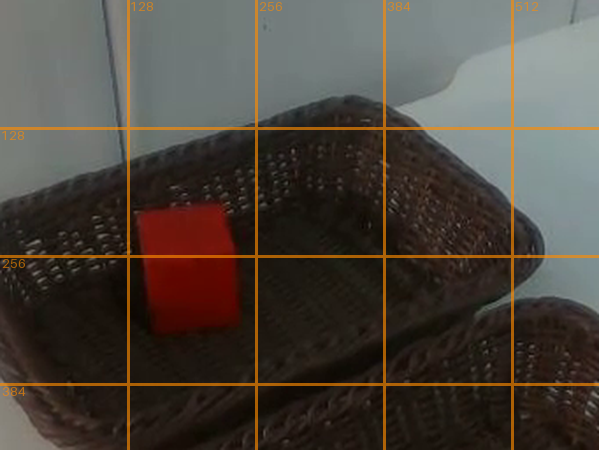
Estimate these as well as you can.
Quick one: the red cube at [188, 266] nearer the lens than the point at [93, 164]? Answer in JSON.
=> {"value": true}
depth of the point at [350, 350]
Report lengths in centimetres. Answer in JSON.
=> {"value_cm": 52}
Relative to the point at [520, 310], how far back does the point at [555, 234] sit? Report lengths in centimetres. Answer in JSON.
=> {"value_cm": 15}
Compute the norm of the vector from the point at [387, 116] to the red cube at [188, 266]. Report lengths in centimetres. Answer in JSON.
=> {"value_cm": 18}
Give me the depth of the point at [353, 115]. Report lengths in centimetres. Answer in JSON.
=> {"value_cm": 68}
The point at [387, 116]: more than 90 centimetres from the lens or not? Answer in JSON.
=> {"value": false}
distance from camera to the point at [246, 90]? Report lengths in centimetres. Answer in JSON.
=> {"value_cm": 76}
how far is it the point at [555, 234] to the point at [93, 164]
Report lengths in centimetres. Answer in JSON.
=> {"value_cm": 31}
